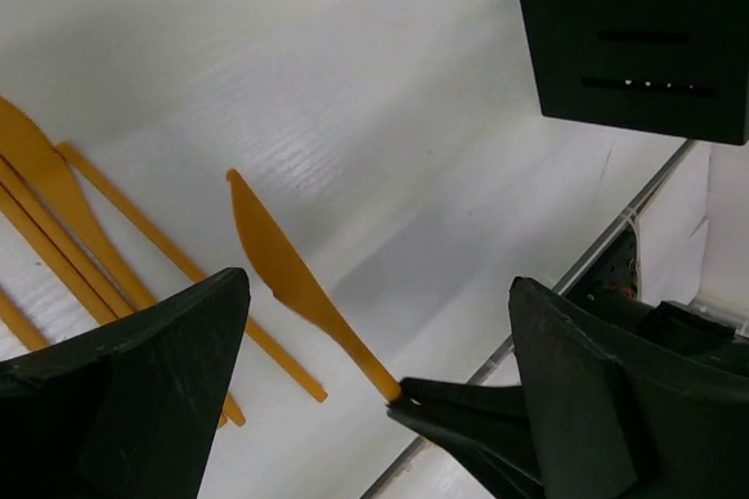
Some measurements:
Input: lateral offset of the black container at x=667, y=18 from the gripper fingers, in inches? Roughly is fine.
Output: Right: 6in
Input: What distance along the pointing axis separates the jaws from the black container, in inches? Roughly is fine.
Output: 6in
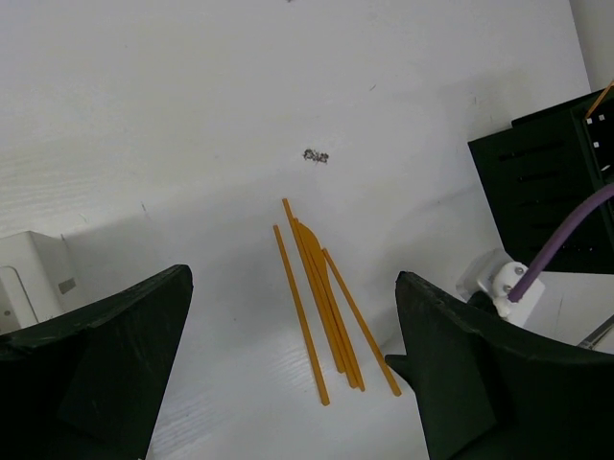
Input: lateral offset of the black container at x=540, y=167 from the gripper fingers, in inches? Roughly is fine.
Output: Right: 11in
Input: What distance along the pointing axis separates the jaws from the black container at x=540, y=167, in inches? Roughly is fine.
Output: 10in
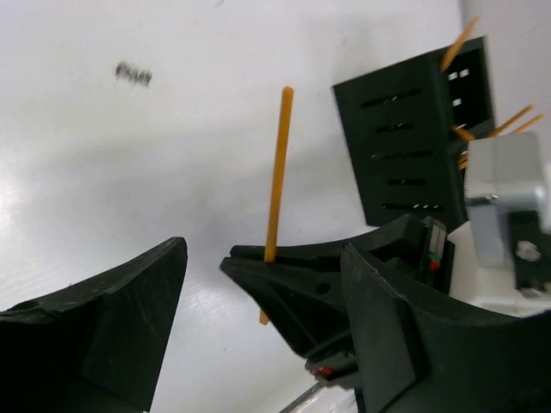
Input: lateral offset of the thin orange stick at x=454, y=49 from the gripper fingers, in inches? Roughly is fine.
Output: Right: 7in
Input: What distance along the pointing axis separates the jaws from the thin orange stick at x=454, y=49, in inches? Roughly is fine.
Output: 9in
